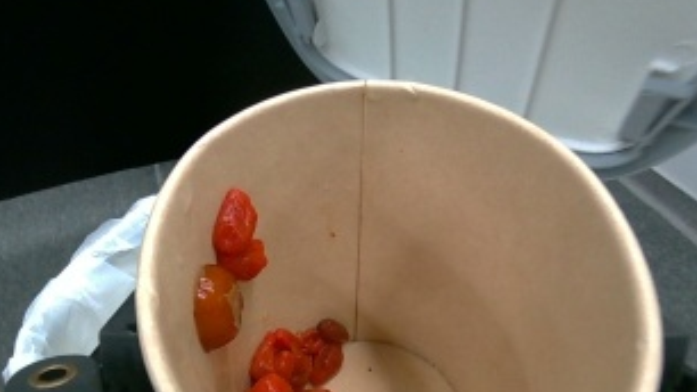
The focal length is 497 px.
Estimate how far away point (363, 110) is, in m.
0.104
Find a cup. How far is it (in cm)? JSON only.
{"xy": [477, 288], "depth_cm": 12.6}
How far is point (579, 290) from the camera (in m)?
0.085
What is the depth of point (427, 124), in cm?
10.3
